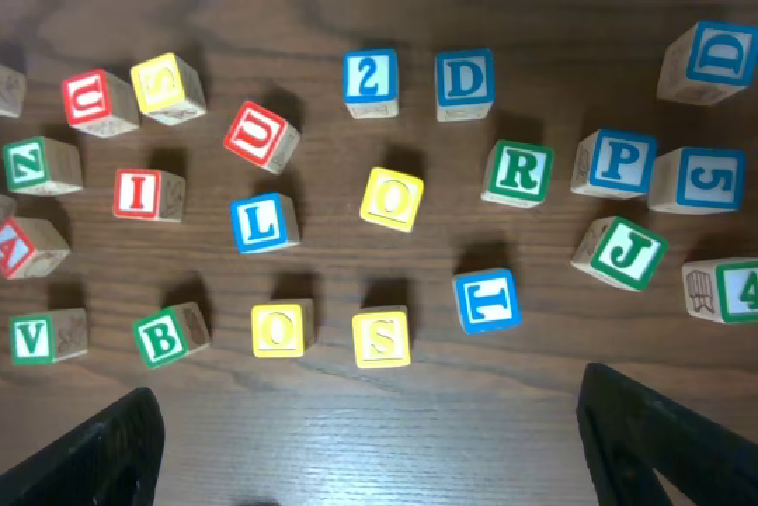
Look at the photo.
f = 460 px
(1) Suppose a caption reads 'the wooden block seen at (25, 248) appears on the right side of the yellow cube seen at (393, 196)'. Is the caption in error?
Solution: yes
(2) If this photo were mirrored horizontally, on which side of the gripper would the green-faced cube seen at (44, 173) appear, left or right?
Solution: right
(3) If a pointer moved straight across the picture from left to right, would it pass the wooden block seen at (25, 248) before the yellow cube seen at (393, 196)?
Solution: yes
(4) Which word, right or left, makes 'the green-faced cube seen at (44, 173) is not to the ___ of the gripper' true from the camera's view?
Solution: right
